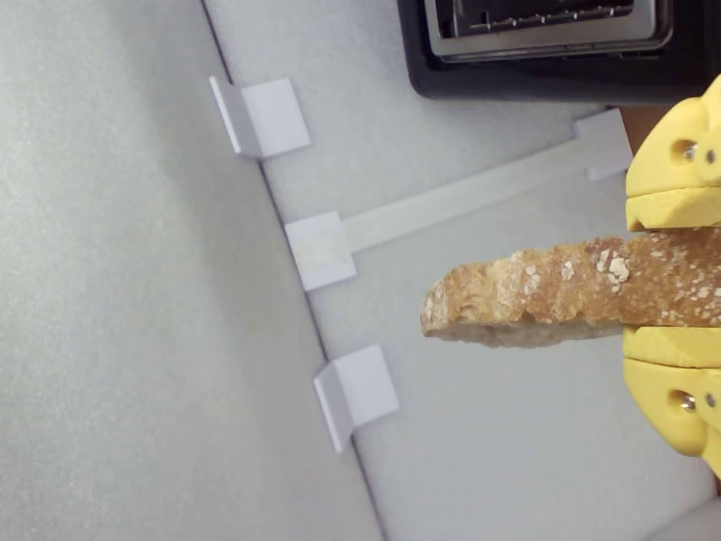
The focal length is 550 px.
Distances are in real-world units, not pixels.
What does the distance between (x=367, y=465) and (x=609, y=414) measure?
331 mm

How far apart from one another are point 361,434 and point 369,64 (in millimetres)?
411

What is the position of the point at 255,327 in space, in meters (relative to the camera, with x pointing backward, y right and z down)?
(-0.460, -0.088, 0.048)

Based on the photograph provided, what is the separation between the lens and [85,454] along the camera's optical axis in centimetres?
30.9

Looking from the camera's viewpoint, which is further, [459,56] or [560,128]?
[560,128]

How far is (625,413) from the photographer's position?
2.372ft

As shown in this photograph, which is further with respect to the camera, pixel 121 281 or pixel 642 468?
pixel 642 468

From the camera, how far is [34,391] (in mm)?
297

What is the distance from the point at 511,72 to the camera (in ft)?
1.595

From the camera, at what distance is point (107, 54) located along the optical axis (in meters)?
0.412

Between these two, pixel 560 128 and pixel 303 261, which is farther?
pixel 560 128

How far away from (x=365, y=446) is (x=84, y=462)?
1.075 ft

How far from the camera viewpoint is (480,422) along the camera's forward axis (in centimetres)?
63.9

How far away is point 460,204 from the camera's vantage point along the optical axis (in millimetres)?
659

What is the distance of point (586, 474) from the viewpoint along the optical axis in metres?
0.690

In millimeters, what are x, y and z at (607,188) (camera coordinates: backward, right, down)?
(-745, 318, -106)

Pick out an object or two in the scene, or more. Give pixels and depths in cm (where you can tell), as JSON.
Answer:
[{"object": "bread", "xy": [589, 293]}, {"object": "toaster", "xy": [537, 45], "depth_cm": 44.7}]
